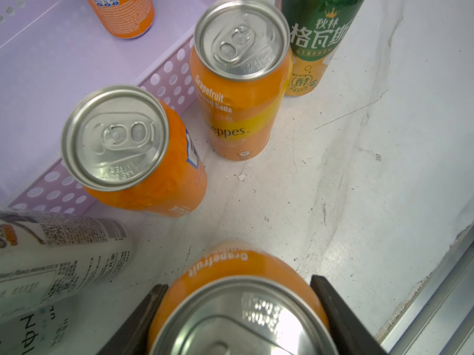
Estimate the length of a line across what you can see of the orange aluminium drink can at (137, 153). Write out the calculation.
True size ≈ 5.6 cm
Endpoints: (104, 203), (170, 107)
Size in pixels = sqrt((170 - 104)^2 + (203 - 107)^2) = 116 px
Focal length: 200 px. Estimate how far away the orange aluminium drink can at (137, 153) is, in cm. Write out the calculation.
Distance from the camera = focal length * true size / size in pixels = 200 * 5.6 / 116 = 9.7 cm
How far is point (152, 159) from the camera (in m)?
0.095
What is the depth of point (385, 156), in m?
0.209
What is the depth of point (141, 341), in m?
0.061
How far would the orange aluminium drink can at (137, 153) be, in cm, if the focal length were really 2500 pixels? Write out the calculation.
Distance from the camera = focal length * true size / size in pixels = 2500 * 5.6 / 116 = 120.7 cm
